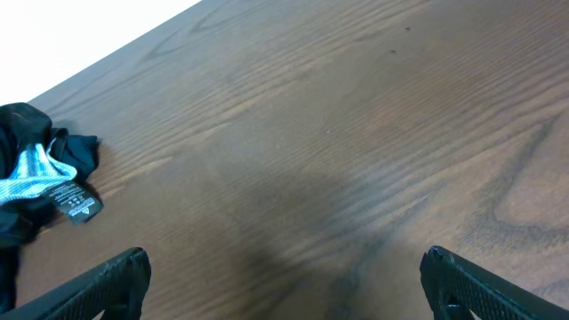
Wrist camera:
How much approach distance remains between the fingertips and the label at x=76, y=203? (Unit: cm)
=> 17
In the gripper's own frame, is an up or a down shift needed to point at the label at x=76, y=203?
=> down
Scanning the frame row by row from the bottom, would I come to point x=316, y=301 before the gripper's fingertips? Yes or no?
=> Yes
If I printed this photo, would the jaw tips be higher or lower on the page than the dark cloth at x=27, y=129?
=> Lower
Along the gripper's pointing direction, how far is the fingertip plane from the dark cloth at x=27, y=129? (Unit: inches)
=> 9
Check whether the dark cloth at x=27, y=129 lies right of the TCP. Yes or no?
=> No
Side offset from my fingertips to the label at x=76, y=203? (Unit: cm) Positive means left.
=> +21
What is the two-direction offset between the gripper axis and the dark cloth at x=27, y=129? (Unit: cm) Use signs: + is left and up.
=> [+29, -4]
